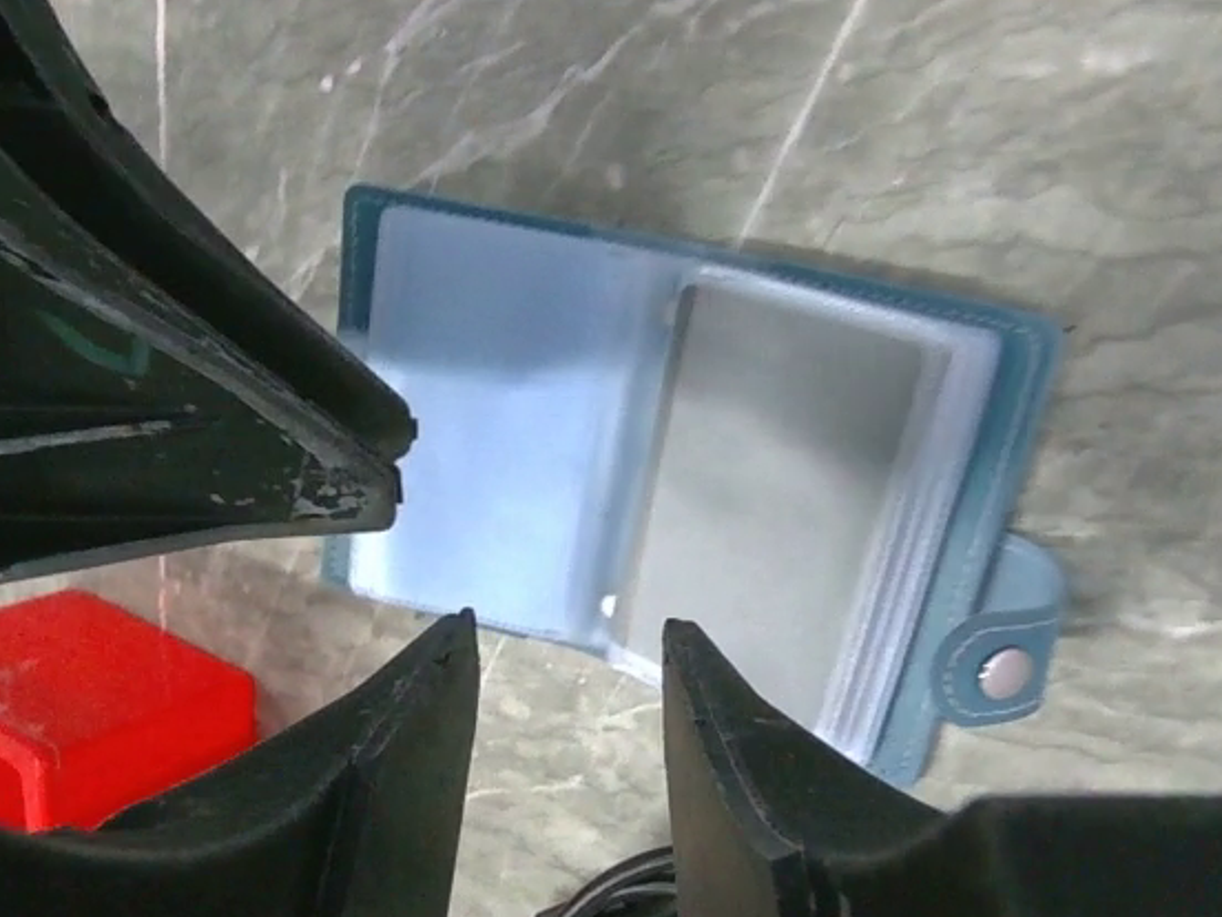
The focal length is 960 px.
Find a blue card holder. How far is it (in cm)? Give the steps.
Location: (601, 371)
Edge pixels: (646, 677), (737, 252)
Apparent span = √((737 − 646)² + (677 − 252)²) = 435 px
True span ≈ 9.7 cm
Distance = focal length × true span / apparent span = 960 × 9.7 / 435 = 21.4 cm
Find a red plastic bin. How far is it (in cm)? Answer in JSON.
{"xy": [40, 709], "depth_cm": 27.9}
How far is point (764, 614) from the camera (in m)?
0.206
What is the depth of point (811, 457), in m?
0.194
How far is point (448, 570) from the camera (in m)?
0.231
